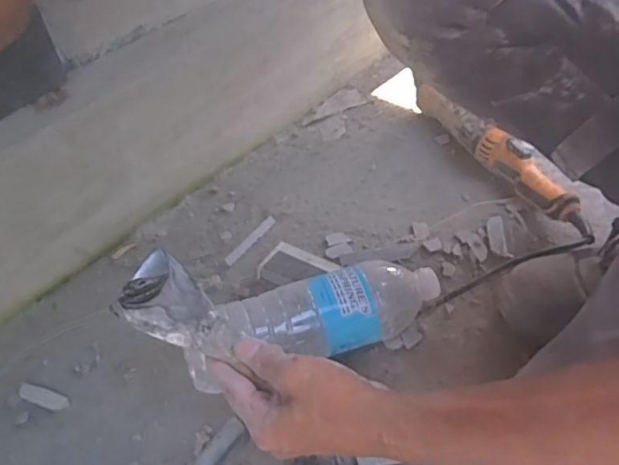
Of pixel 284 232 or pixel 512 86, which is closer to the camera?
pixel 512 86

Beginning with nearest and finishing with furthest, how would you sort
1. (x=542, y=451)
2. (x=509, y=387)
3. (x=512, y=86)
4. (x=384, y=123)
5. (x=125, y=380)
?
(x=542, y=451) → (x=509, y=387) → (x=512, y=86) → (x=125, y=380) → (x=384, y=123)

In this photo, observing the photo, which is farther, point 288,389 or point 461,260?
point 461,260

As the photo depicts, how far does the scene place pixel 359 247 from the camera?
0.652 metres

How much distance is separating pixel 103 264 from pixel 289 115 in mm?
385

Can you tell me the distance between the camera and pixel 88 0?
602mm

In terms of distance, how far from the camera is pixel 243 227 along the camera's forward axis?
0.688 metres

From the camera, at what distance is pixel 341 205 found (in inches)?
28.13

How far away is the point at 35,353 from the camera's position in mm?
547

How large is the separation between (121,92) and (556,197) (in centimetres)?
50.9

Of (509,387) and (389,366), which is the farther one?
(389,366)

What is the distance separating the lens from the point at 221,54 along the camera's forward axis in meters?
0.658

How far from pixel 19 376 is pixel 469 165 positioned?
2.020 ft

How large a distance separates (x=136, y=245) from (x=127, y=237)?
0.70 inches

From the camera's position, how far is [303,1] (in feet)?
2.526

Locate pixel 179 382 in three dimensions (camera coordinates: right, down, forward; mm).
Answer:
(-133, 153, 533)

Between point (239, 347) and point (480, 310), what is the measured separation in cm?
27.7

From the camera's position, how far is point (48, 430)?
1.597ft

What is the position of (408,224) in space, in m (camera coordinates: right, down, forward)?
(0.124, -0.010, 0.675)

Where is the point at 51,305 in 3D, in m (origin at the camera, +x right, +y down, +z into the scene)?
(-0.302, 0.085, 0.601)

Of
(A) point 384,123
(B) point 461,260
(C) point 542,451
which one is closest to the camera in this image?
(C) point 542,451

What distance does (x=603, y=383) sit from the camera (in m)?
0.311

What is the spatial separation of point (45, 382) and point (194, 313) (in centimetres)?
22.5
